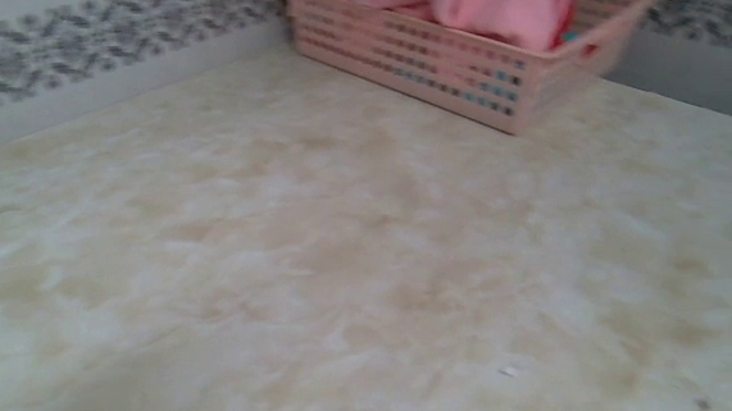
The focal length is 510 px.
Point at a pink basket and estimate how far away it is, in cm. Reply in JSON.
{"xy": [499, 85], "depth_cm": 47.6}
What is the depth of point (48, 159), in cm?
46.8
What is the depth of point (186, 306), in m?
0.331
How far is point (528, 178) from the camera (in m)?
0.432
